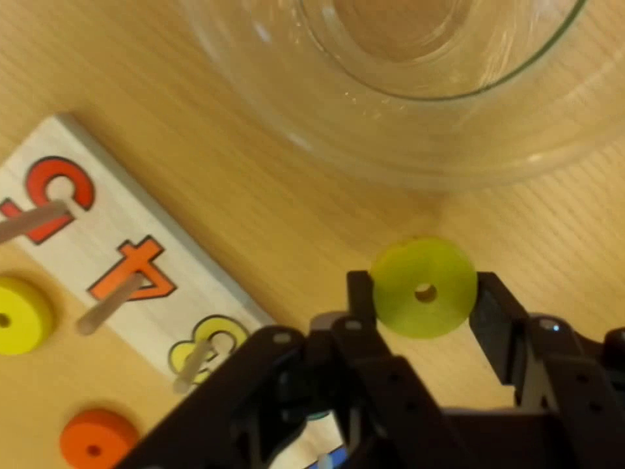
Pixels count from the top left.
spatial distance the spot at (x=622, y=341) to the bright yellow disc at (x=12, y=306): 0.234 m.
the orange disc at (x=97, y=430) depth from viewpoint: 0.240 m.
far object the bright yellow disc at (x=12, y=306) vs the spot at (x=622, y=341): The bright yellow disc at (x=12, y=306).
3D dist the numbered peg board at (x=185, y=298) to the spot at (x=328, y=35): 0.122 m.
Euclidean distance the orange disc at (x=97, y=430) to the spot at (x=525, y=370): 0.209 m.
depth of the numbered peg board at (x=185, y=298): 0.208 m.
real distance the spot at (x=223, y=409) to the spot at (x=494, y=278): 0.100 m.
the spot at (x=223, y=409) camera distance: 0.094 m.
